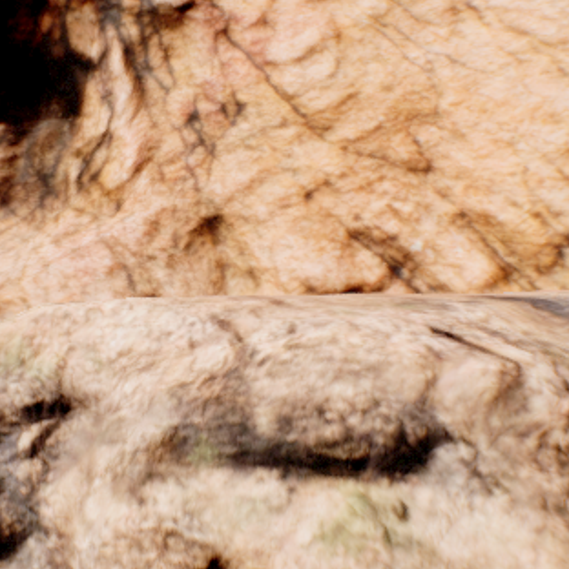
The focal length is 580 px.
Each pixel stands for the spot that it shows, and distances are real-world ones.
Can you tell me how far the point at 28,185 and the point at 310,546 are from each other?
8.62m

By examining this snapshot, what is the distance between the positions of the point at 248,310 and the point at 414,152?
5713mm

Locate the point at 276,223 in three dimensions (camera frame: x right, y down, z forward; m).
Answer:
(-0.17, -0.86, 8.24)

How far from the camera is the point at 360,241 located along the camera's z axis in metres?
8.12

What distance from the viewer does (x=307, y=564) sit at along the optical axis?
283 cm

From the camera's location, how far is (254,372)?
3414 millimetres

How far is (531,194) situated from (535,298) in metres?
4.80

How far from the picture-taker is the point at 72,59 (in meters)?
10.1

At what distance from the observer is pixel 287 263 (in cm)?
794

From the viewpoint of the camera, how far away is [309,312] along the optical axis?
3935 mm

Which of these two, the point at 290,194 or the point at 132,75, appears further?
the point at 132,75

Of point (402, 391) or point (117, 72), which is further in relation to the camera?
point (117, 72)

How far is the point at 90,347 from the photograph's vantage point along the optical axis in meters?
4.09

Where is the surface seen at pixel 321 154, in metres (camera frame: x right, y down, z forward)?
(0.48, -1.93, 8.77)

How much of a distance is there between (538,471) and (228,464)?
149 cm

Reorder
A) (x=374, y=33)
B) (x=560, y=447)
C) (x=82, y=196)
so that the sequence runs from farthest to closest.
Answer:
(x=374, y=33) → (x=82, y=196) → (x=560, y=447)

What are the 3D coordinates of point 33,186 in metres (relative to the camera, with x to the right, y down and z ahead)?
(-4.39, -1.71, 9.55)

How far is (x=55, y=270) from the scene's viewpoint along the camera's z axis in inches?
285

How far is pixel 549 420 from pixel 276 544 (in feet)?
4.69

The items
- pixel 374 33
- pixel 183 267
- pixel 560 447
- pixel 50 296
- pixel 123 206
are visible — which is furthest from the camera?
pixel 374 33

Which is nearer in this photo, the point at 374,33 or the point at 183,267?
the point at 183,267

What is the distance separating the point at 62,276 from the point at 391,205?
15.0 feet

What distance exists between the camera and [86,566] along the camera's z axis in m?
3.29
